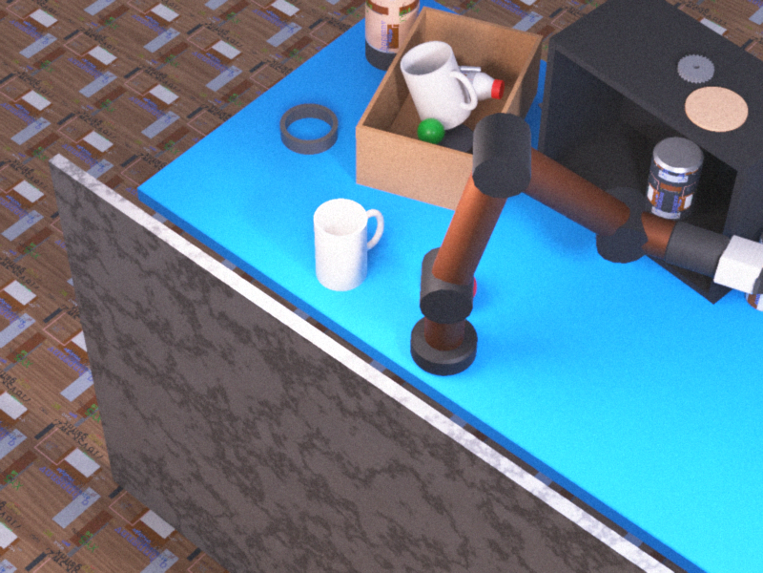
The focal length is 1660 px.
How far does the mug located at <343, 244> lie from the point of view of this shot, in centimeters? 234 cm
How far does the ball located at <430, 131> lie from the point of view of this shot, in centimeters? 253 cm
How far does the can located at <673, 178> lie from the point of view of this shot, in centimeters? 243 cm
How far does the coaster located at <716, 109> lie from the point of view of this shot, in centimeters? 227 cm
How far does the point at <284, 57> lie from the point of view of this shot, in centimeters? 373 cm
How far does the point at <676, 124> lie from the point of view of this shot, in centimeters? 226 cm
